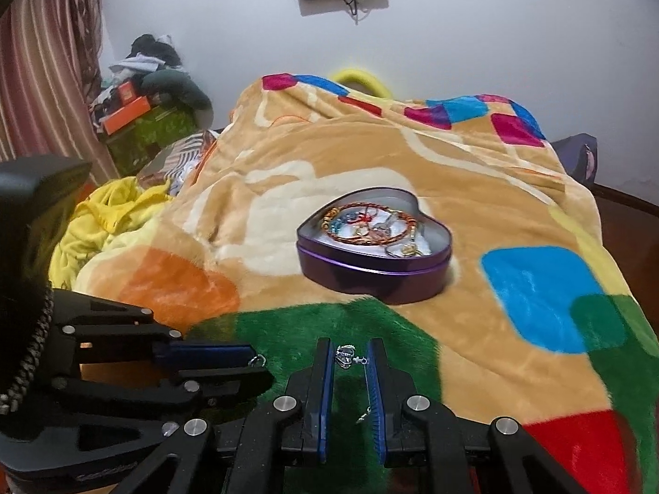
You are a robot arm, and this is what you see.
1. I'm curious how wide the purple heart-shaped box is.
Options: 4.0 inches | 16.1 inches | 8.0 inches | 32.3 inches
4.0 inches
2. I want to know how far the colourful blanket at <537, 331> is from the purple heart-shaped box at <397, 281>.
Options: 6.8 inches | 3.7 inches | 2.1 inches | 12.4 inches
3.7 inches
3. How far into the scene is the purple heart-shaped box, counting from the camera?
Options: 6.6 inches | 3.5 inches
6.6 inches
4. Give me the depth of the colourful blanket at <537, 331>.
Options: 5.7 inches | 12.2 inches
5.7 inches
